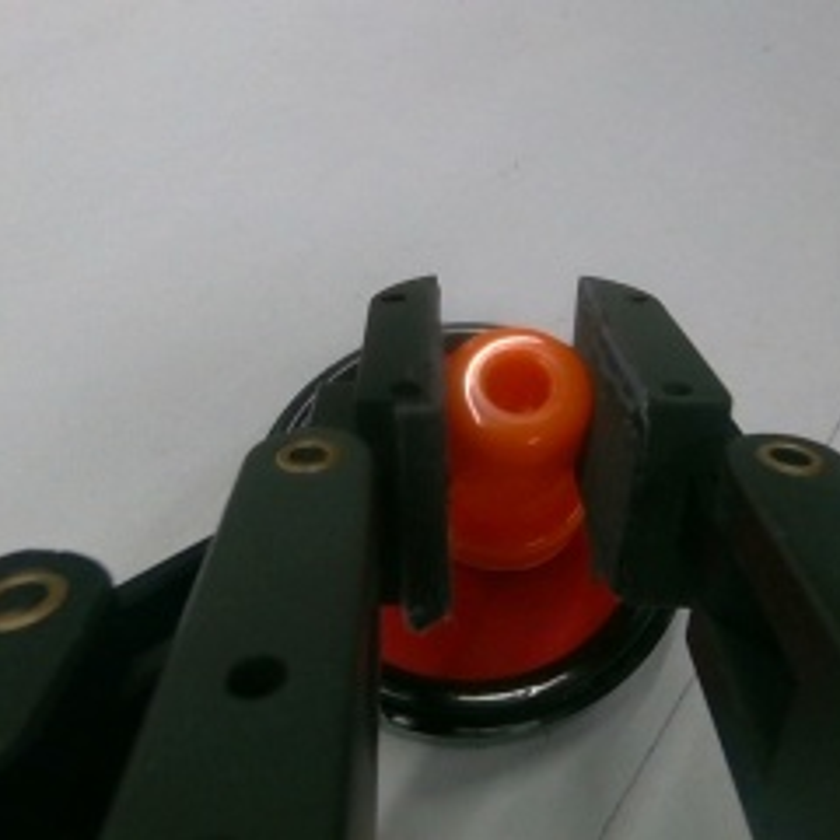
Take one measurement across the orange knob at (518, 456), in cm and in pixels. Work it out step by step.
Actual span ≈ 3.2 cm
Edges: (518, 330), (518, 568)
Span in pixels = 568 - 330 = 238 px
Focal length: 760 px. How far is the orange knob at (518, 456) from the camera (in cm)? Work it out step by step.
Depth = focal length × actual span / span in pixels = 760 × 3.2 / 238 = 10.2 cm
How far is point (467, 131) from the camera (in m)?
0.180
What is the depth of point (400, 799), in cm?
10.5
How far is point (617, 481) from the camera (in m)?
0.087
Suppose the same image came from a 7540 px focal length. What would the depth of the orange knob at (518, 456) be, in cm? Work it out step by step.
Depth = focal length × actual span / span in pixels = 7540 × 3.2 / 238 = 101.4 cm
